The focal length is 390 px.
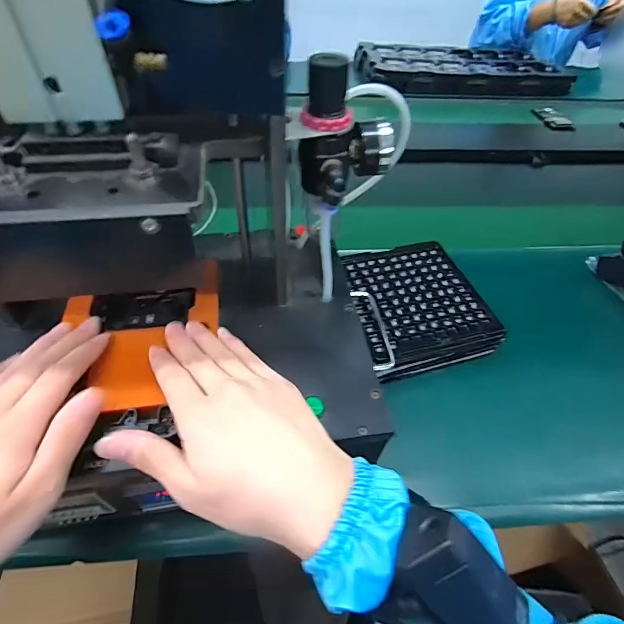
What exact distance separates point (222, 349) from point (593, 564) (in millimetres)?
830

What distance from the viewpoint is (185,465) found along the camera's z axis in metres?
0.21

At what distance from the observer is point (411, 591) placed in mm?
170

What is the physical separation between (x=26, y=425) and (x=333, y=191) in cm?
23.9

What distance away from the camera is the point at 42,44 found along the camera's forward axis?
167 mm

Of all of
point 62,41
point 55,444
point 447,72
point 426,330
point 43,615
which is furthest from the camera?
point 447,72

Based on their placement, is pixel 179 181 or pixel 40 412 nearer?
pixel 179 181

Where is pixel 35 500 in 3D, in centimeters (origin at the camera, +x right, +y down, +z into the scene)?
(-15.2, 10.3, 21.2)

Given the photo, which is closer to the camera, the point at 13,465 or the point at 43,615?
the point at 13,465

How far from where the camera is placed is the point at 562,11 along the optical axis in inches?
47.45

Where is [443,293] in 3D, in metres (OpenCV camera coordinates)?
(0.157, -0.022, 0.463)

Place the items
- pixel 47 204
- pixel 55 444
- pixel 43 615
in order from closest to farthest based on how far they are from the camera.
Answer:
pixel 47 204 → pixel 55 444 → pixel 43 615

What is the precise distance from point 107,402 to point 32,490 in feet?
0.19

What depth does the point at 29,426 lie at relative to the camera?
22.3 centimetres

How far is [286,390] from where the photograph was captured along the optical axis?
0.776 ft

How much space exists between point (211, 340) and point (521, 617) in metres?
0.23

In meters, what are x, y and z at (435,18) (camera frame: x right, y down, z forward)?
(0.737, -1.752, 2.304)

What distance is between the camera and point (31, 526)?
0.21 metres

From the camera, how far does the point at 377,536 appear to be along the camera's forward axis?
0.603ft

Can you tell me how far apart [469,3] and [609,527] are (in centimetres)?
259.3

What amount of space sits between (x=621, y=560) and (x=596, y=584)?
1.365ft

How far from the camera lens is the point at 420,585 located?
0.547 feet

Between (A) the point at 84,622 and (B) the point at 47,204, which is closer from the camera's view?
(B) the point at 47,204
